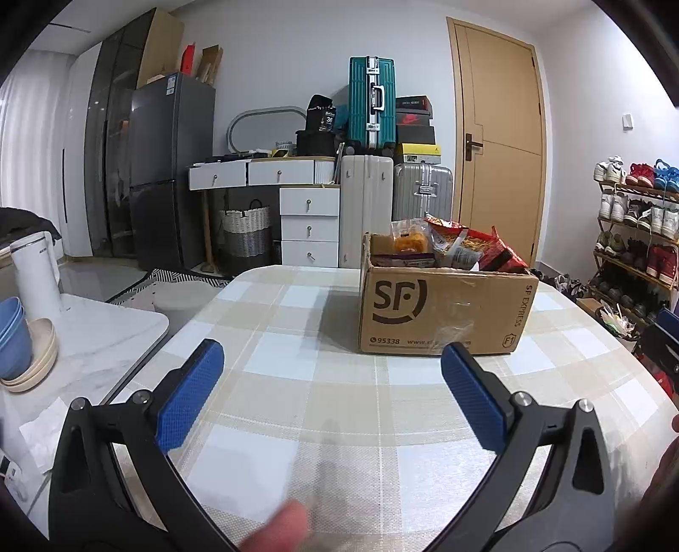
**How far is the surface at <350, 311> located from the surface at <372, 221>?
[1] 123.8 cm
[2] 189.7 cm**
1

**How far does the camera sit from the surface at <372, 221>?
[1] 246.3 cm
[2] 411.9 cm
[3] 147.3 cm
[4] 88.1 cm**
3

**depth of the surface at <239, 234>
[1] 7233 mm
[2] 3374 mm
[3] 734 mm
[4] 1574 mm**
4

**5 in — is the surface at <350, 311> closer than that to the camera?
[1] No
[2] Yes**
1

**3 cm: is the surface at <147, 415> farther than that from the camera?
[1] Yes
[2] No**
1

